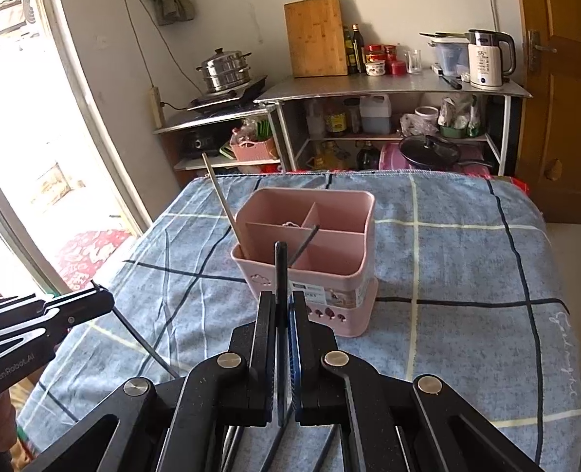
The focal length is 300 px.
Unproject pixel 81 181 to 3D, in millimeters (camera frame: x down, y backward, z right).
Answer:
(-679, -3125, -2678)

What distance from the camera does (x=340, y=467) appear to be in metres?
0.222

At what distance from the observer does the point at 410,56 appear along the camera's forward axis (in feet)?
3.940

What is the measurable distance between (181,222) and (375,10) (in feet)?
4.590

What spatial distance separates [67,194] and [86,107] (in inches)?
116.18

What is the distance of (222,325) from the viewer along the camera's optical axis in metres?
0.384

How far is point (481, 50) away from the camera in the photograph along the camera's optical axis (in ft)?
2.594

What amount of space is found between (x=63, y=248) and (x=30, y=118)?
1543 mm

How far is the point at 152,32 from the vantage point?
127.8 cm

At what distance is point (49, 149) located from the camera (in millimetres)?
2499

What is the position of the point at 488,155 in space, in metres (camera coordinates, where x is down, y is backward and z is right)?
(-0.377, -1.188, 0.969)

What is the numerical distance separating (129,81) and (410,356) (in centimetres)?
165.5

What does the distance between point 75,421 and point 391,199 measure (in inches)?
25.07

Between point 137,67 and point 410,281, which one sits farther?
point 137,67

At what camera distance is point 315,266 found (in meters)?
0.343

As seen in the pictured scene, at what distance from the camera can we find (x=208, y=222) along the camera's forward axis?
59.0cm

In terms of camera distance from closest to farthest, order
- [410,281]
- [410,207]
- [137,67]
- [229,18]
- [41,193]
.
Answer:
1. [410,281]
2. [410,207]
3. [137,67]
4. [229,18]
5. [41,193]

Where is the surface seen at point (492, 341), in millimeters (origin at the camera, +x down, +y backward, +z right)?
(124, -276, 236)

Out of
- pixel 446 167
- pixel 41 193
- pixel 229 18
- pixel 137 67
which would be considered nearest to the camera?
pixel 446 167

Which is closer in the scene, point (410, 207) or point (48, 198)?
point (410, 207)

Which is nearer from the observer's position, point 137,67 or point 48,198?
point 137,67

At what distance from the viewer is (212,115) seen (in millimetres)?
1335

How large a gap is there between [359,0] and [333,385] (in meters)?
1.662
